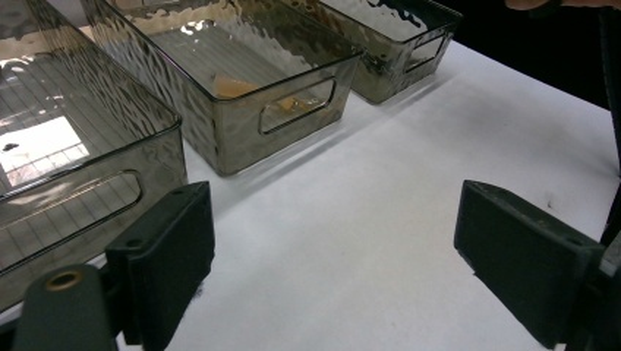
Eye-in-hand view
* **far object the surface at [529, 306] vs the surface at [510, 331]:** the surface at [510, 331]
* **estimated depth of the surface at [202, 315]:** 188 mm
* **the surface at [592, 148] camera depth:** 379 mm
